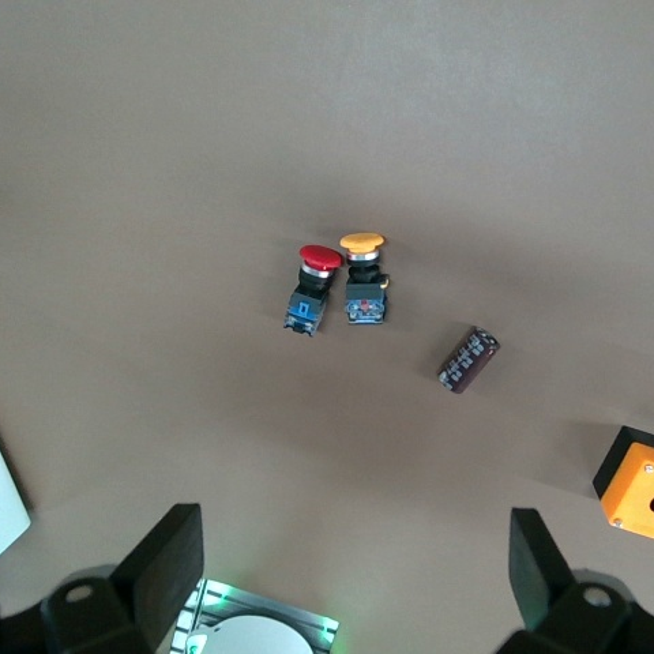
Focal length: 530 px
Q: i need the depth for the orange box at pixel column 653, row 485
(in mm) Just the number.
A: 482
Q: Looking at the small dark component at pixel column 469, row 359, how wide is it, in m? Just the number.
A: 0.033
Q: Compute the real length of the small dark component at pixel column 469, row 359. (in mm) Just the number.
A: 64
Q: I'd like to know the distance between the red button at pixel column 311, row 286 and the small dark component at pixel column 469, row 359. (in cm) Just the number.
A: 15.9
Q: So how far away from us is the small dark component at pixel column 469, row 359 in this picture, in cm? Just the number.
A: 49.1
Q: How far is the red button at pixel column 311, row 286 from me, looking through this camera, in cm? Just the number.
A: 47.5
